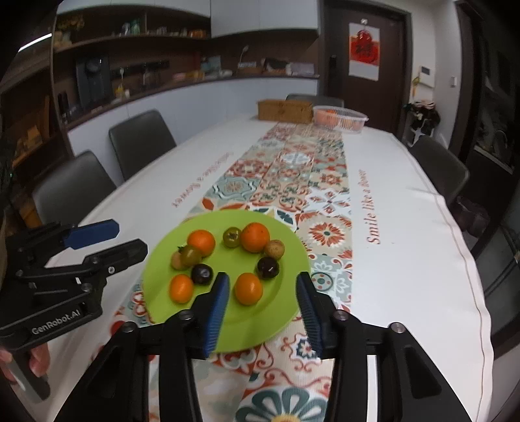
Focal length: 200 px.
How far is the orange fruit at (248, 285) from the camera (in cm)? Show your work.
Actual size ~ 3.8 cm
Endpoints: (248, 272), (248, 306)
Size in the image = 306 - 272 = 34 px
Distance from the camera = focal length * actual size / size in the image = 200 * 3.8 / 34 = 22.4 cm
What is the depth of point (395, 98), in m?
1.515
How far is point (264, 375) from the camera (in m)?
0.159
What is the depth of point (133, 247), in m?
0.120
